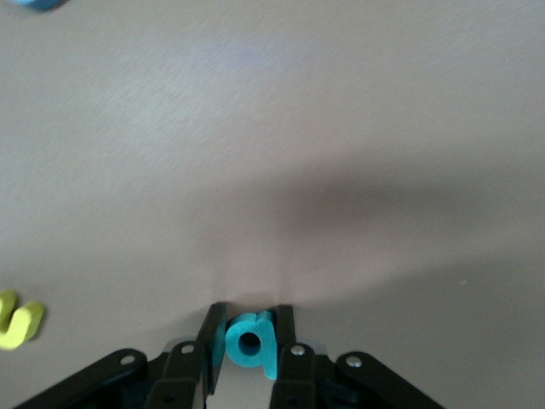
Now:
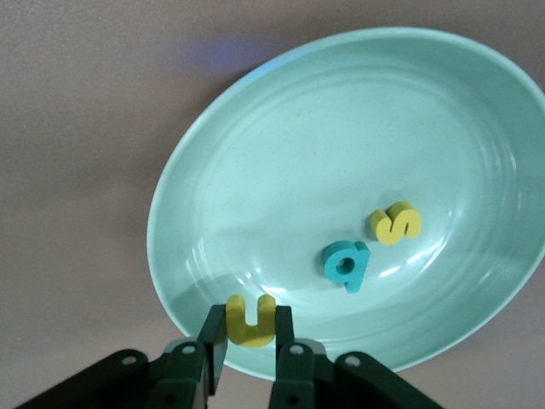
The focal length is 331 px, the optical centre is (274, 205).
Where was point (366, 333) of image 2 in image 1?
out of view
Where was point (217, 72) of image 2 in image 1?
out of view
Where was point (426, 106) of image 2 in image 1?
out of view
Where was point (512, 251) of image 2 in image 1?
out of view
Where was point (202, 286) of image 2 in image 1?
out of view
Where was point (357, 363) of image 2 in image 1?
on the gripper
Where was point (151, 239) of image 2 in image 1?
out of view
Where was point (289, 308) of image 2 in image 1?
on the gripper
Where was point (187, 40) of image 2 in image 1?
out of view
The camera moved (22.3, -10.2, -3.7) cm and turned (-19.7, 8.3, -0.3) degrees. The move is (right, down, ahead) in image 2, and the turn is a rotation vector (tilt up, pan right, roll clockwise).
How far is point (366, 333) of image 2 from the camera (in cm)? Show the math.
Match in image 1: out of view, so can't triangulate
Depth ~ 21.3 cm
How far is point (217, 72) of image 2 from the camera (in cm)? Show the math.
Match in image 1: out of view, so can't triangulate
Depth ~ 13.8 cm
